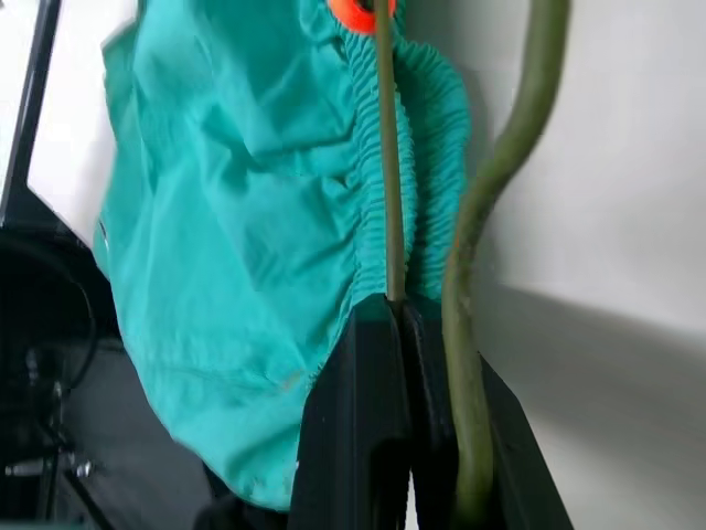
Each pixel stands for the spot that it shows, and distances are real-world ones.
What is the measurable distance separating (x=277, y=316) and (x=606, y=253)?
0.283 feet

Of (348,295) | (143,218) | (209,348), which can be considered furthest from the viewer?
(143,218)

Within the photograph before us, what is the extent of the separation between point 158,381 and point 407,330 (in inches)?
6.15

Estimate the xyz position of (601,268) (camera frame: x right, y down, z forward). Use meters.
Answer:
(0.058, 0.001, 0.098)

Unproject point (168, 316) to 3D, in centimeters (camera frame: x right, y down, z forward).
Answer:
(-7.9, 2.3, 19.1)

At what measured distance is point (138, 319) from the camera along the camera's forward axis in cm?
21.1

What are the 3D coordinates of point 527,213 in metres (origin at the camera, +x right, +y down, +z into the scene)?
(0.044, -0.013, 0.106)

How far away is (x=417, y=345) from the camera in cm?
6.9

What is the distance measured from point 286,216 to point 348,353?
6.4 centimetres

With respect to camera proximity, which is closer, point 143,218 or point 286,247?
point 286,247

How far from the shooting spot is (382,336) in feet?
0.229

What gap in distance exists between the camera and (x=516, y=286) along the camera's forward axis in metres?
0.109

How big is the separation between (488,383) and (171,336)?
0.156m

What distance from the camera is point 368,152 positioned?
0.112m

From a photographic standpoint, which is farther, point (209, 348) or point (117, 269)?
point (117, 269)

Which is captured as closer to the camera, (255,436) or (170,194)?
(255,436)

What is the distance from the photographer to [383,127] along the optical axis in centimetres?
8.8

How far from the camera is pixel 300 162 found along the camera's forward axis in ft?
0.433

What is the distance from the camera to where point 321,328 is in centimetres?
12.0

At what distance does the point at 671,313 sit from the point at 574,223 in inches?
1.06

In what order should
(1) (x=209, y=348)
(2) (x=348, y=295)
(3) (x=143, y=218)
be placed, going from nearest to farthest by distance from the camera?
(2) (x=348, y=295), (1) (x=209, y=348), (3) (x=143, y=218)

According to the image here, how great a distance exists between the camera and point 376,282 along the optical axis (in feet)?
0.353

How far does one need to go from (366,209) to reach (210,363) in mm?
92
